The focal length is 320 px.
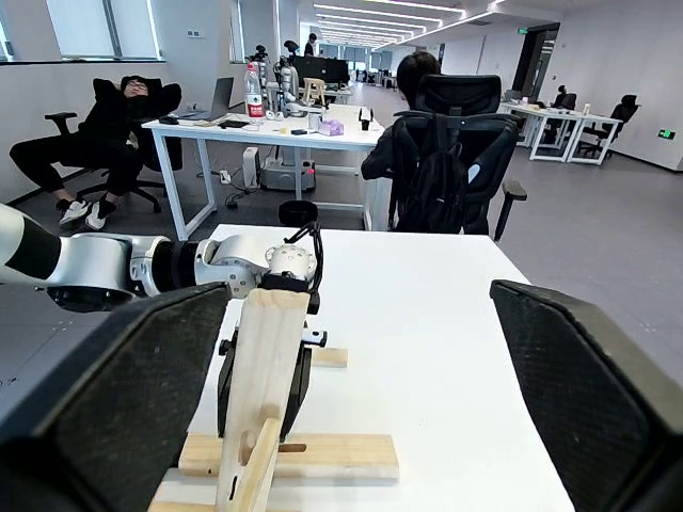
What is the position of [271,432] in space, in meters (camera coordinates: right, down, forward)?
(-0.058, 0.111, 0.225)

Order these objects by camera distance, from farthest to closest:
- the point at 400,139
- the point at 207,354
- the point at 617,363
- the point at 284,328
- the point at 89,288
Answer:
the point at 400,139 > the point at 89,288 > the point at 284,328 > the point at 207,354 > the point at 617,363

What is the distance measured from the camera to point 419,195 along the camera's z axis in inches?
42.80

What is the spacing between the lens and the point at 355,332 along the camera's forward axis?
1.585 ft

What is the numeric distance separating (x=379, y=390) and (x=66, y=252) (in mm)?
357

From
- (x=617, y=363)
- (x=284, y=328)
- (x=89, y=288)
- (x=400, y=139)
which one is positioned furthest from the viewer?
(x=400, y=139)

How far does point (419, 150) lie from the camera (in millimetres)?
1070

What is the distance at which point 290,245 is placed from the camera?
33.8cm

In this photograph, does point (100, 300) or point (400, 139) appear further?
point (400, 139)

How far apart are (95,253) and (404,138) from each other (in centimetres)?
94.3

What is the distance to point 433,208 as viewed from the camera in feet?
3.610

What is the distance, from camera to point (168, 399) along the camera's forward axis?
0.234 feet

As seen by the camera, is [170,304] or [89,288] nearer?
[170,304]

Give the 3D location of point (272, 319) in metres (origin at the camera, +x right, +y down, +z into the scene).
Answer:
(-0.055, 0.032, 0.215)

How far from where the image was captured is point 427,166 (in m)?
1.049

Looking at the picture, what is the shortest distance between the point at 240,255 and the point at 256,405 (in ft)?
0.523

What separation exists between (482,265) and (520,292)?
2.187 feet

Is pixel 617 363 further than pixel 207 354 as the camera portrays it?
No

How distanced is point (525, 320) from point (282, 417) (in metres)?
0.205

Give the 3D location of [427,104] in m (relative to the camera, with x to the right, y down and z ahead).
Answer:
(0.250, -0.585, 1.134)

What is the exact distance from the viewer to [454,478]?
0.319 meters

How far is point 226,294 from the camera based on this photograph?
9.8cm

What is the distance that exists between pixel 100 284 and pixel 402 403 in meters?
0.340
